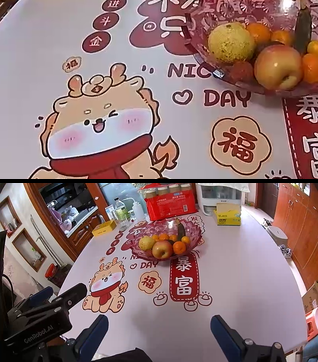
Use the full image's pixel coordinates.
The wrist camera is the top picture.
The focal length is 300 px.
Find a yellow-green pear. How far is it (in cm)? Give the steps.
Position in the image: (230, 42)
Endpoints: (207, 47), (254, 38)
Span in the image = √((254 - 207)² + (47 - 38)²) = 48 px
Physical span ≈ 6.7 cm
Distance = focal length × physical span / span in the image = 300 × 6.7 / 48 = 41.9 cm
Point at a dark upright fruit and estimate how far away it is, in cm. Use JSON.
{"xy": [301, 29], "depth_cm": 47.2}
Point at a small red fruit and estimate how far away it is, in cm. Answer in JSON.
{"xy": [243, 71], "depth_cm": 40.1}
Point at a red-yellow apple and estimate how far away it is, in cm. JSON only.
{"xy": [277, 65], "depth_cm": 36.7}
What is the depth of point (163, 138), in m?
0.400
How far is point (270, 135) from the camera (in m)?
0.402
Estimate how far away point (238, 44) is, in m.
0.401
